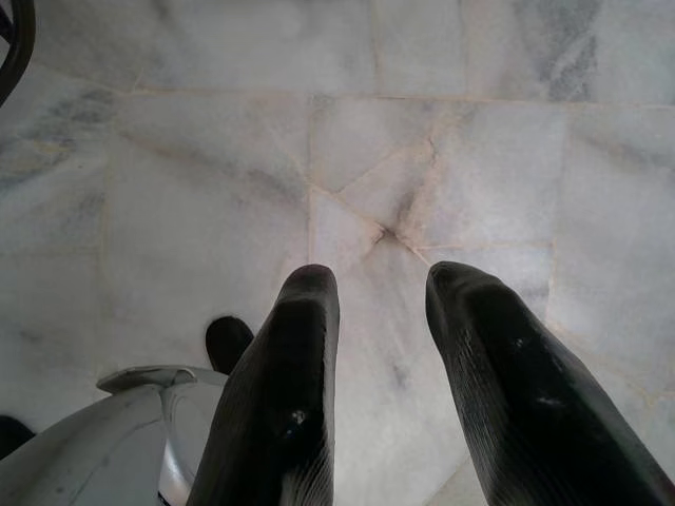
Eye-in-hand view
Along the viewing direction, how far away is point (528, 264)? Somewhere near 0.699 meters.
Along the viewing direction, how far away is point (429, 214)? Somewhere near 0.693 meters.
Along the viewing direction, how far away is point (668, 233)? Somewhere near 0.720 meters.
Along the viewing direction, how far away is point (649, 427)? Somewhere near 0.688 meters.
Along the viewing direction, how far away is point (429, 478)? Somewhere near 0.657 meters.
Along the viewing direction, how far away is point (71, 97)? Somewhere near 0.674 meters.
